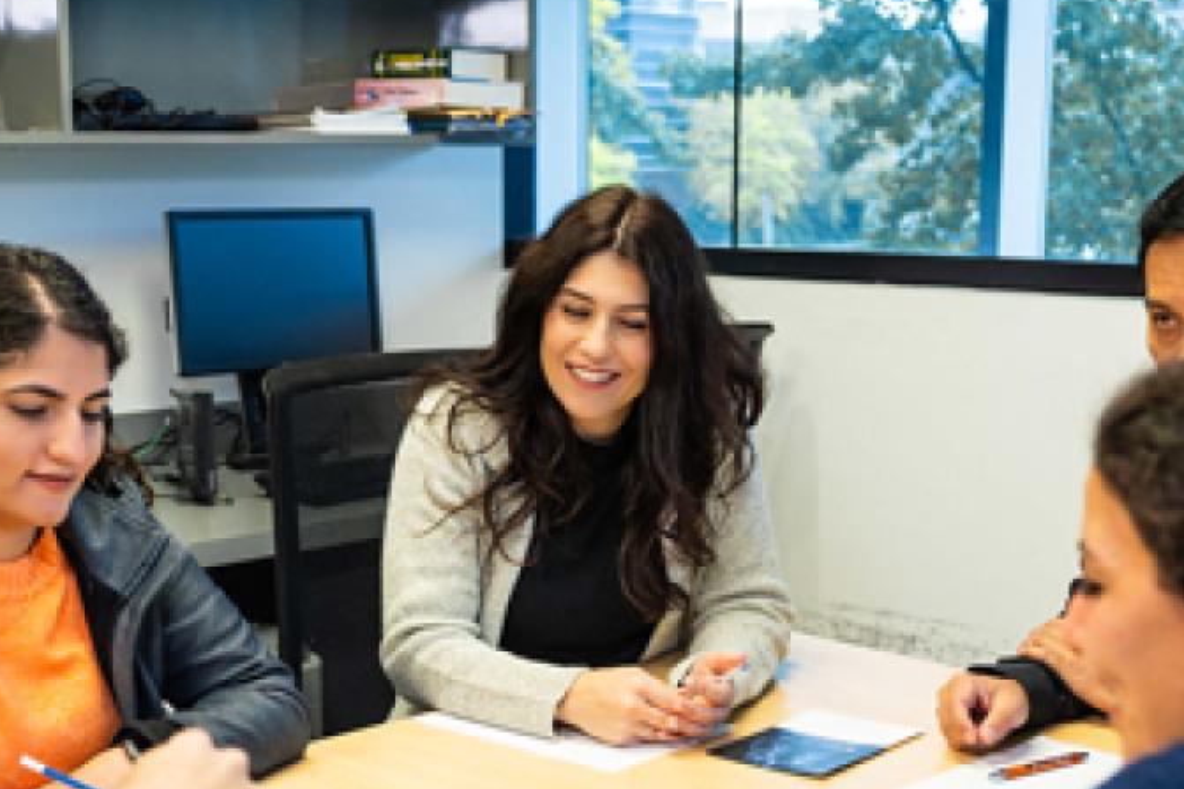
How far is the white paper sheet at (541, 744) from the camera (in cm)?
214.8
